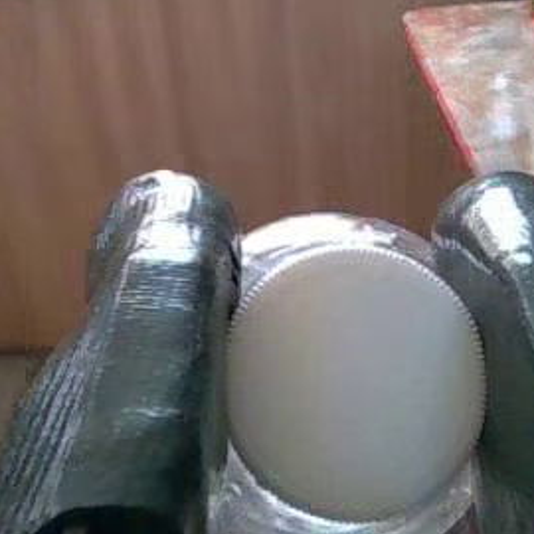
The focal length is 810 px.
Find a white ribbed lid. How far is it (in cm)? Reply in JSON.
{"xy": [355, 386], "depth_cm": 8.0}
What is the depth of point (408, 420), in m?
0.079
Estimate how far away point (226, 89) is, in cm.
120.8
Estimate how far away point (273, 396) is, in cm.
8.1
